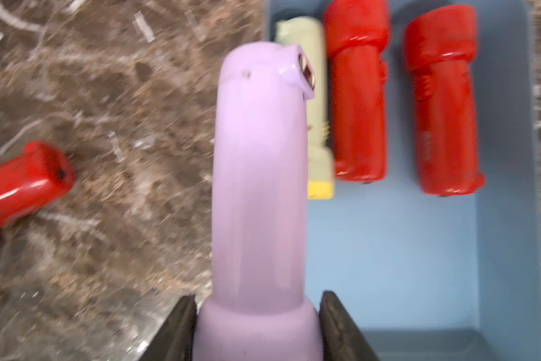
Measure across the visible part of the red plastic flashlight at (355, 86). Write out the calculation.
Actual size ≈ 3.5 cm
Edges: (331, 88), (384, 84)
Size in the image = sqrt((384 - 331)^2 + (88 - 84)^2) = 53 px
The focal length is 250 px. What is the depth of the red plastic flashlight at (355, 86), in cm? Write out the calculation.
Distance = focal length * actual size / size in the image = 250 * 3.5 / 53 = 16.5 cm
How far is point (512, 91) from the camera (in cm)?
18.1
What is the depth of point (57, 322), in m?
0.20
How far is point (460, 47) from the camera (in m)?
0.17
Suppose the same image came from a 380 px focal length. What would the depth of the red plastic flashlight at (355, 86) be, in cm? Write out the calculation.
Distance = focal length * actual size / size in the image = 380 * 3.5 / 53 = 25.1 cm
